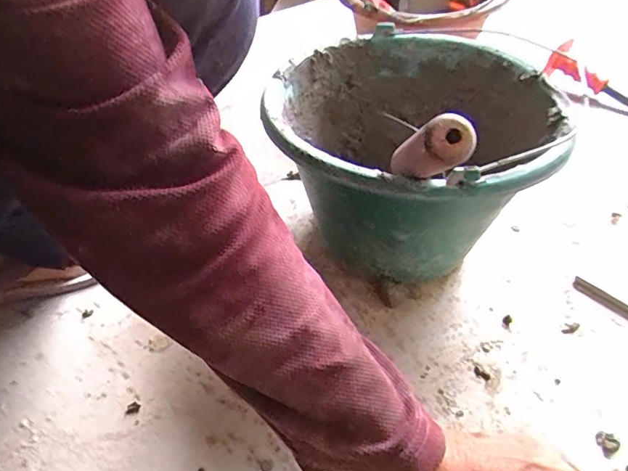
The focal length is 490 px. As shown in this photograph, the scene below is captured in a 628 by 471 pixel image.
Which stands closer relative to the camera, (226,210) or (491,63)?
(226,210)

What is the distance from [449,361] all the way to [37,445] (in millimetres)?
356

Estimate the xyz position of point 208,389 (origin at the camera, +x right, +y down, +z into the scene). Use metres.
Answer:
(-0.092, 0.135, 0.424)

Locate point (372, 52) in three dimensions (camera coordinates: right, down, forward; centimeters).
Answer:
(6.4, -20.3, 54.1)

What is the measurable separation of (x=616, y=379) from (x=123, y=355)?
44.7 cm

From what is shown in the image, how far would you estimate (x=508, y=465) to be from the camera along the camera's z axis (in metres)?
0.278

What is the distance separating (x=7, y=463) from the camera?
1.250 feet

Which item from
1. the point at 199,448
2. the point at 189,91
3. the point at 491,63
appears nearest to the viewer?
the point at 189,91

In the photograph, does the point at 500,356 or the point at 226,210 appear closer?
the point at 226,210

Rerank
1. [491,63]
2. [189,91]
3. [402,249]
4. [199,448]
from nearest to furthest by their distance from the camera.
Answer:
1. [189,91]
2. [199,448]
3. [402,249]
4. [491,63]

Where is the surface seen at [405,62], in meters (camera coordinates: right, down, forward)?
(0.101, -0.191, 0.538)

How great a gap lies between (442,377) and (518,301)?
12.2cm

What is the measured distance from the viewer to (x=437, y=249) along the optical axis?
44.5 cm

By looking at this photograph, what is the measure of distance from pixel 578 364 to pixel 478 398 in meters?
0.105

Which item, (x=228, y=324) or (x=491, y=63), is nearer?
(x=228, y=324)

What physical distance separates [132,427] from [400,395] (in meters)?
0.240

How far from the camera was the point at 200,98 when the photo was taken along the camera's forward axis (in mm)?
249

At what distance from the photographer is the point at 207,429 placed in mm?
401

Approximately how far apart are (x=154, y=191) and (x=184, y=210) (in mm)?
17

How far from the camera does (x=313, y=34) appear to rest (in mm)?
1167

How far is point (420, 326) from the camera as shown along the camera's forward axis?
1.562 feet

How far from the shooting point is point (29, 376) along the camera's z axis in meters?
0.435

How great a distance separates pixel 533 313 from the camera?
18.97 inches
